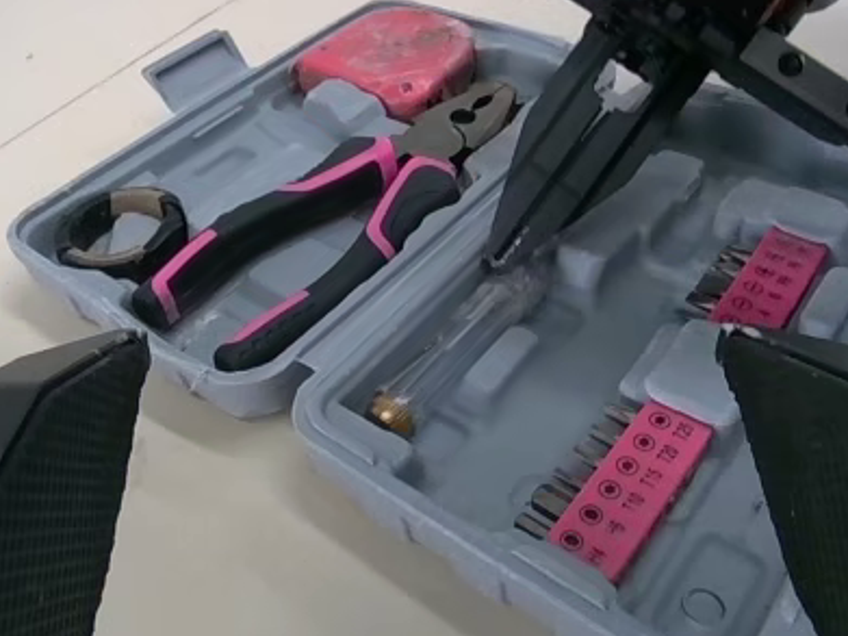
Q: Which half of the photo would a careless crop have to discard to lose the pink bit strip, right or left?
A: Right
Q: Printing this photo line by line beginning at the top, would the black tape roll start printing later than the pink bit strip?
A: No
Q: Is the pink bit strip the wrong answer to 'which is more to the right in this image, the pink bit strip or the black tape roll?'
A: No
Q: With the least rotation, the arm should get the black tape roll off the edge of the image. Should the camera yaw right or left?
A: Right
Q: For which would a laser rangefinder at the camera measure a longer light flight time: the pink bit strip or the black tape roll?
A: The black tape roll
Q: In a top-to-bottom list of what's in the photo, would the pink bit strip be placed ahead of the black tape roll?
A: No
